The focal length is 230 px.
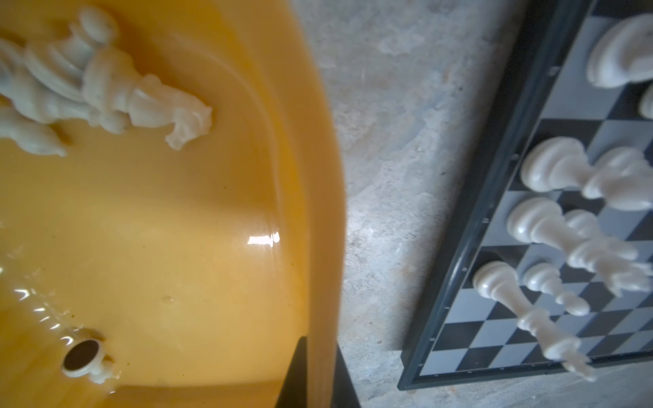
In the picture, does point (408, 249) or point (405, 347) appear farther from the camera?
point (405, 347)

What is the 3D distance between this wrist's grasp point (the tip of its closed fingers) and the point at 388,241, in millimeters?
67

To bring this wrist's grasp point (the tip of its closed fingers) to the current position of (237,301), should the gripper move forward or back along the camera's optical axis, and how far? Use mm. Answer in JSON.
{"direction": "forward", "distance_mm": 32}

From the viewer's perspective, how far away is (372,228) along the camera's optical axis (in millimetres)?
124

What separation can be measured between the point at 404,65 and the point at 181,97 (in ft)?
0.273

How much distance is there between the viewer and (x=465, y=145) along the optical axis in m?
0.107

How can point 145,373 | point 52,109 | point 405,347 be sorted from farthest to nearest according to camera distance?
point 405,347 → point 145,373 → point 52,109

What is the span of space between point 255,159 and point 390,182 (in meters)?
0.065

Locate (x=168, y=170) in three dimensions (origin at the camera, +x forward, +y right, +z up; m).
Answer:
(0.093, -0.060, 0.018)

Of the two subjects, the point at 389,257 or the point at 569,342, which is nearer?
the point at 569,342

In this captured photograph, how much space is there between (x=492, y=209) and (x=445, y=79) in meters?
0.056

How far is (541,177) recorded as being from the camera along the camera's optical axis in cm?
8.9

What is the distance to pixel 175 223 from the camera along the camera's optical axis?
0.341 feet

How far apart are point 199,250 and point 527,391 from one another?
14.72 inches

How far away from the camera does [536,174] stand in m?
0.089

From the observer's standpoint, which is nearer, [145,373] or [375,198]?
[375,198]

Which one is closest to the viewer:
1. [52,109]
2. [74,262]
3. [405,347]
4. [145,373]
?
[52,109]

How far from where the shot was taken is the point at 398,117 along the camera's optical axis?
98 millimetres

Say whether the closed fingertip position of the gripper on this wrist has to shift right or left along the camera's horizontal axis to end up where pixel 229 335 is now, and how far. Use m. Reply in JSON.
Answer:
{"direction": "left", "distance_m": 0.050}

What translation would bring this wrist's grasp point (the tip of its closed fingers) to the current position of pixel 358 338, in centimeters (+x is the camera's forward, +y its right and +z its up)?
(7.7, 3.4, -3.4)

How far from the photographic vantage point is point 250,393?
0.154 metres

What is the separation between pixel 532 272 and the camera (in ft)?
0.393

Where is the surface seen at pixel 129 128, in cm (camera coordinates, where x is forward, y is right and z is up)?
(8.4, -6.8, 3.1)

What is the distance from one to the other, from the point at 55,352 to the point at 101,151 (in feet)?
0.383

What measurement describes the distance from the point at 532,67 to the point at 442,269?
0.083m

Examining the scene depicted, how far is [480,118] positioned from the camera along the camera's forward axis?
0.333ft

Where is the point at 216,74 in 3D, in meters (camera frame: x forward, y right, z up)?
(0.079, -0.034, 0.046)
